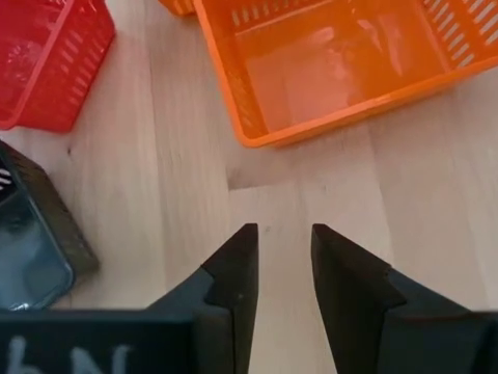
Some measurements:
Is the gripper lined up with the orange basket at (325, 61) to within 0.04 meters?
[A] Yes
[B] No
B

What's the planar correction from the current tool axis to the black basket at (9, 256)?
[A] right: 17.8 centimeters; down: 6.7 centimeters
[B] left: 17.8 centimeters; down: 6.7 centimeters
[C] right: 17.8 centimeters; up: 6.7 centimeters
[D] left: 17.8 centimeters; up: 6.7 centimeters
B

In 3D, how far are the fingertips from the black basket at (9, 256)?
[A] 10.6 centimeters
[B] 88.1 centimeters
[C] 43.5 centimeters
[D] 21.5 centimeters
D

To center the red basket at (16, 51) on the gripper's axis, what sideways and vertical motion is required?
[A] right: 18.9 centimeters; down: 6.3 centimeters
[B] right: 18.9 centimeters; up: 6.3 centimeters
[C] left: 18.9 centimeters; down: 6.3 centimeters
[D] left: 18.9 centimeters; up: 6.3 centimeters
D

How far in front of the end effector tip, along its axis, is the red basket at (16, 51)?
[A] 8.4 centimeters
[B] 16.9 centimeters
B

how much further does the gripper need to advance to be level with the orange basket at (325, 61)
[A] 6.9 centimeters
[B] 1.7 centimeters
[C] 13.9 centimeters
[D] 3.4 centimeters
C

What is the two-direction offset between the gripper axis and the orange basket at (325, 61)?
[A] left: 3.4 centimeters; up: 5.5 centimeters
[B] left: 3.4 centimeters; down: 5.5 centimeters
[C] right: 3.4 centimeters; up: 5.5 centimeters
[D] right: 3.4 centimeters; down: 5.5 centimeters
C

